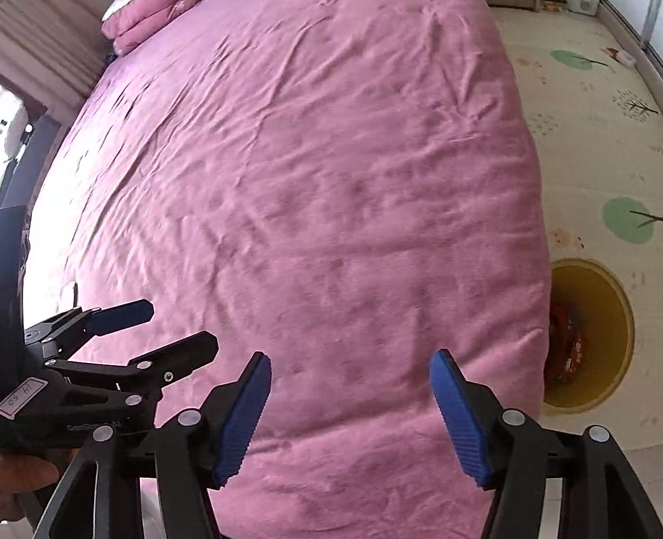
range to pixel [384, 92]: 15 inches
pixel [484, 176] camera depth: 12 inches
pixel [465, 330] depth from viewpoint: 11 inches
